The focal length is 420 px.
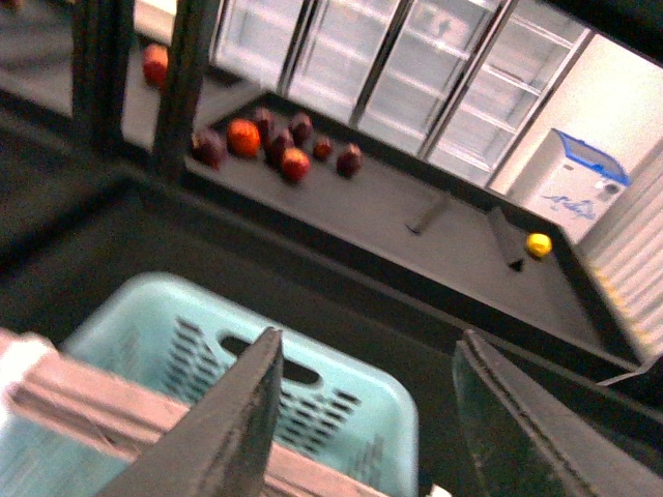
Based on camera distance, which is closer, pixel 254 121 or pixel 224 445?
pixel 224 445

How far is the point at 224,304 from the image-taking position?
39.7 centimetres

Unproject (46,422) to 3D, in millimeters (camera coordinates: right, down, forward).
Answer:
(-118, 70, 170)

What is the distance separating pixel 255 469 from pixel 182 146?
73.0 cm

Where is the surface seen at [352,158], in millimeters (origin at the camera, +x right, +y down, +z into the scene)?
(66, -286, 1248)

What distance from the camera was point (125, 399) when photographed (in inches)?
7.05

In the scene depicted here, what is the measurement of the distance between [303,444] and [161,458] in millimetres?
439

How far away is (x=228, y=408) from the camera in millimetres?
69

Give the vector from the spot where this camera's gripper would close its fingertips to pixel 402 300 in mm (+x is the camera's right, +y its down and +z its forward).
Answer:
(117, 62, 629)

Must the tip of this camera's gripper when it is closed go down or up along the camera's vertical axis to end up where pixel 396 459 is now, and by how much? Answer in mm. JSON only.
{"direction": "down", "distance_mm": 155}

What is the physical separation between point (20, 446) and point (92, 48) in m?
0.61

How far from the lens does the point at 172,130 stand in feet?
2.27

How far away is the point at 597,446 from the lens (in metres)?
0.06

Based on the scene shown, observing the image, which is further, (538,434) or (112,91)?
(112,91)

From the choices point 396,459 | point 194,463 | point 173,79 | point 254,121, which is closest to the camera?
point 194,463

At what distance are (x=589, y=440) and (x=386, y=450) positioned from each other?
0.34 metres

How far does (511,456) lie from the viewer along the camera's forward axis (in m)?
0.07

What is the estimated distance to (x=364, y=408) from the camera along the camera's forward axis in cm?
41.1

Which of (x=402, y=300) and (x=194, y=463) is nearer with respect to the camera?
(x=194, y=463)

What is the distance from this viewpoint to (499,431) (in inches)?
3.07

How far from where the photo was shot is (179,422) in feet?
0.21

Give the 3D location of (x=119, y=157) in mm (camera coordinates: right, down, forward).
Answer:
(-410, -186, 797)

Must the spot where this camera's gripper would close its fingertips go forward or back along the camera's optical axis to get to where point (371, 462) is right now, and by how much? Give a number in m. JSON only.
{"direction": "forward", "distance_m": 0.287}

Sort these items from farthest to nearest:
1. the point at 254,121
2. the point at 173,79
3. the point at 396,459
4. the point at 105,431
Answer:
the point at 254,121
the point at 173,79
the point at 396,459
the point at 105,431

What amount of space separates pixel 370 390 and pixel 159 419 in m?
0.26

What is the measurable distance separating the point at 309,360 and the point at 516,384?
1.106 ft

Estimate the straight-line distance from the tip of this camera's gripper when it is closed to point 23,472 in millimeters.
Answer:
305
